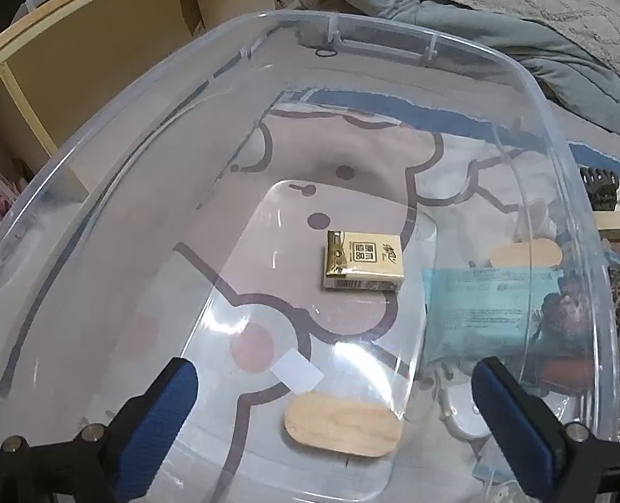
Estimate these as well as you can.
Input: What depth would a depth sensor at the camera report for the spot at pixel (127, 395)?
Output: 255 millimeters
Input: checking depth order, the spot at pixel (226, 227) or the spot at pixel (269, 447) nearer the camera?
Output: The spot at pixel (269, 447)
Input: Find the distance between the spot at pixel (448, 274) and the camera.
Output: 315 millimeters
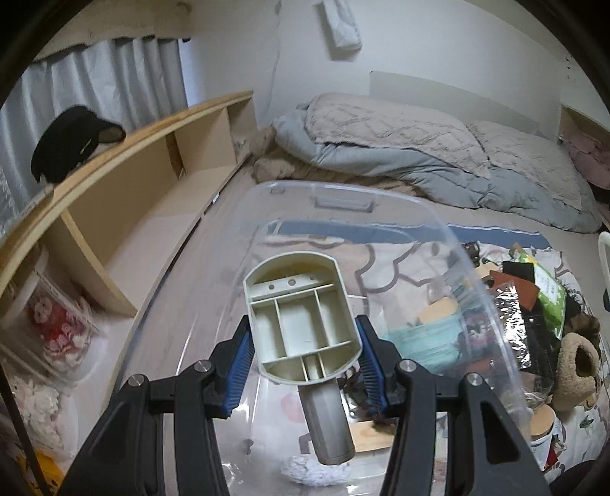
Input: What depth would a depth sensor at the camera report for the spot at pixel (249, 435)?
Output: 245 millimeters
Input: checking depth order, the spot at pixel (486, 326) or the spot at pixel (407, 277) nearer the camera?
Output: The spot at pixel (486, 326)
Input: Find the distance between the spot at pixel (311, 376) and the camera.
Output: 99 millimeters
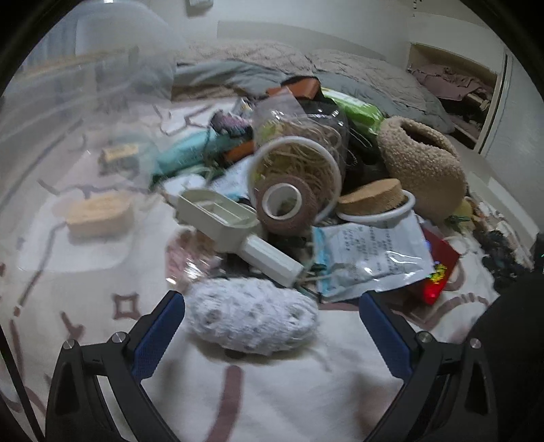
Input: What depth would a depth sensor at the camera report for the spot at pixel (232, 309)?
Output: 104 millimeters
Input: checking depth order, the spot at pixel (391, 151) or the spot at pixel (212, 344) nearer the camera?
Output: The spot at pixel (212, 344)
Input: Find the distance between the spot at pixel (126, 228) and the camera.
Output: 187 millimeters
